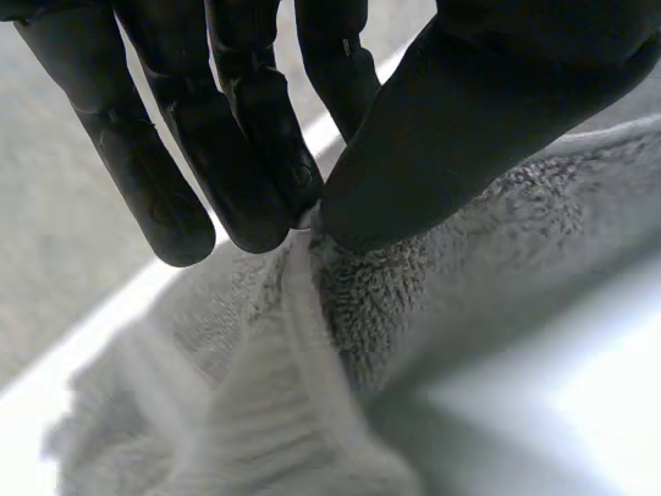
The spot at column 84, row 222 from the spot at column 15, row 436, distance (cm)?
Answer:
~25.2 cm.
What's the depth of the spot at column 84, row 222 in this frame (cm)?
Answer:
~58.0 cm.
Which is at less depth: the spot at column 15, row 436 or the spot at column 49, row 156?
Answer:
The spot at column 15, row 436.
what depth is the spot at column 59, row 202 at
Report lengths in cm.
Answer:
~56.4 cm.
If I'm looking through this camera, how far away is the spot at column 5, row 242 (cm)?
Answer:
~53.6 cm.
